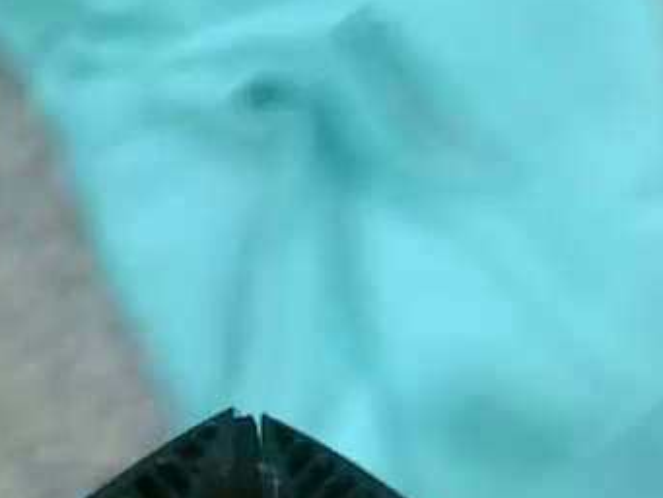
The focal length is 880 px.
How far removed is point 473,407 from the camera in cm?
19.7

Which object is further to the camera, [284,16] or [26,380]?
[26,380]

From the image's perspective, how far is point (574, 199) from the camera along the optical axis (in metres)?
0.19

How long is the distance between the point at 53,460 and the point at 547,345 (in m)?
0.12

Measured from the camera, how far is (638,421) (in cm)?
19.5

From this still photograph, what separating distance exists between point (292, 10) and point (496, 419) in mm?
98

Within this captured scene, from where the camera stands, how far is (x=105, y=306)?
0.665 feet

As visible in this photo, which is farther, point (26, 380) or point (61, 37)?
point (26, 380)

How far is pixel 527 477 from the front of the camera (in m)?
0.20

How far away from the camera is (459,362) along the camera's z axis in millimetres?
195

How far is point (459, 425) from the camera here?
197 millimetres

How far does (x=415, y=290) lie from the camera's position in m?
0.19

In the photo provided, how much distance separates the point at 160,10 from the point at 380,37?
0.04 metres

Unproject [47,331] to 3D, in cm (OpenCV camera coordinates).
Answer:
(-6.7, 1.9, 20.5)

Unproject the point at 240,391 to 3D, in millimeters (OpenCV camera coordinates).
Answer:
(-21, 33, 200)

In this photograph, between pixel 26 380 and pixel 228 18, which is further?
pixel 26 380

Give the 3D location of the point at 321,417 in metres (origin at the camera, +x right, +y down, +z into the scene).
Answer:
(-0.002, 0.038, 0.197)

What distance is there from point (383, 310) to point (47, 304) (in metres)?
0.08

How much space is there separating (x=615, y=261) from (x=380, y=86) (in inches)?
2.45

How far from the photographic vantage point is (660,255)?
0.19m

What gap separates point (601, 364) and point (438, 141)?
6.1 cm
